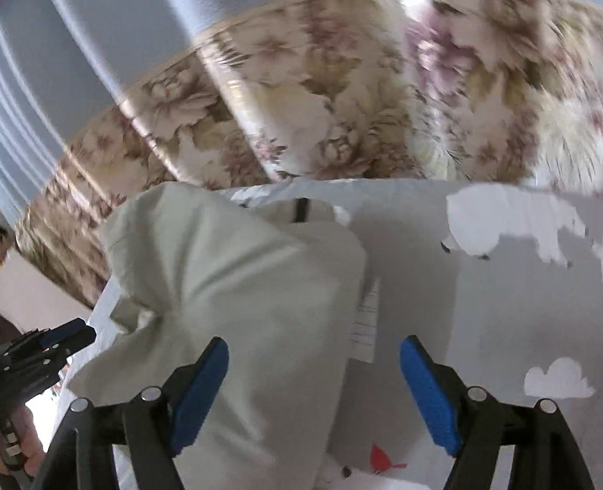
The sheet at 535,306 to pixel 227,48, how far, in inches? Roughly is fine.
Straight line: 17 inches.

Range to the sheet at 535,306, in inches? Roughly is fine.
Maybe 7 inches.

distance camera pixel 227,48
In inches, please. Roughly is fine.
I'd estimate 10 inches.

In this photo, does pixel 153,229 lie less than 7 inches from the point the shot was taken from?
nope

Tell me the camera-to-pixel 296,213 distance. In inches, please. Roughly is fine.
It's about 10 inches away.

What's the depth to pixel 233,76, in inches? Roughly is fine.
Approximately 12 inches.

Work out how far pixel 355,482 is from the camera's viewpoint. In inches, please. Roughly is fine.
About 6 inches from the camera.

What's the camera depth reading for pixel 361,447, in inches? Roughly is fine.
Around 6 inches.

